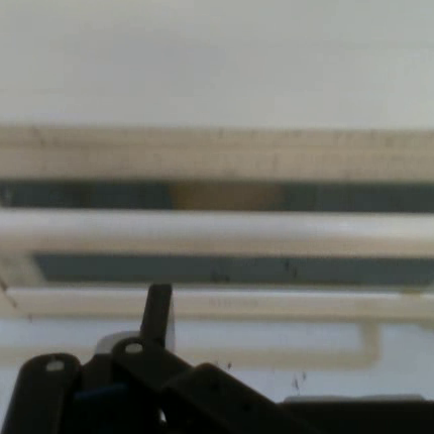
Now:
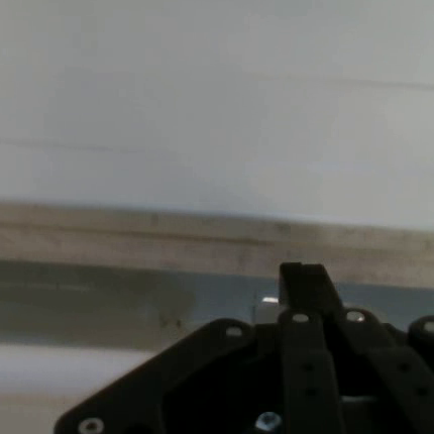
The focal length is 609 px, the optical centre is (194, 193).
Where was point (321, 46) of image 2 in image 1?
[316, 30]
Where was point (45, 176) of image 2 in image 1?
[156, 114]
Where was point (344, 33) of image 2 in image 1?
[330, 21]
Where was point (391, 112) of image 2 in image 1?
[361, 65]
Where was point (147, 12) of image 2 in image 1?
[207, 18]
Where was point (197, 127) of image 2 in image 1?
[243, 81]
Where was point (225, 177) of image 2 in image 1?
[262, 108]
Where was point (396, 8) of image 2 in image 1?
[362, 4]
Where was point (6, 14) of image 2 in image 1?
[122, 26]
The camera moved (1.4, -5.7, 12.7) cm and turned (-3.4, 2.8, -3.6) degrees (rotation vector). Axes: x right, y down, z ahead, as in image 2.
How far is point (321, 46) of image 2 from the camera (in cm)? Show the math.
In image 1: (316, 30)
Lens distortion: small
With the camera's turn undone = (316, 30) rotated by (3.4, -2.8, 3.6) degrees = (298, -1)
Shift in y = -1 − 46 = -47 px
Pixels from centre = -1 − 193 = -194 px
Depth = (focal length × move down − pixels from centre × move ahead) ÷ shift = (609 × (-5.7) − (-194) × 12.7) ÷ (-47) = (-3471.3 − (-2463.8)) ÷ (-47) = -1007.5 ÷ (-47) = 21.4 cm
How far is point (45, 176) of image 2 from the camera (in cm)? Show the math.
In image 1: (156, 114)
Lens distortion: small
With the camera's turn undone = (156, 114) rotated by (3.4, -2.8, 3.6) degrees = (132, 73)
Shift in y = 73 − 176 = -103 px
Pixels from centre = 73 − 193 = -120 px
Depth = (focal length × move down − pixels from centre × move ahead) ÷ shift = (609 × (-5.7) − (-120) × 12.7) ÷ (-103) = (-3471.3 − (-1524)) ÷ (-103) = -1947.3 ÷ (-103) = 18.9 cm
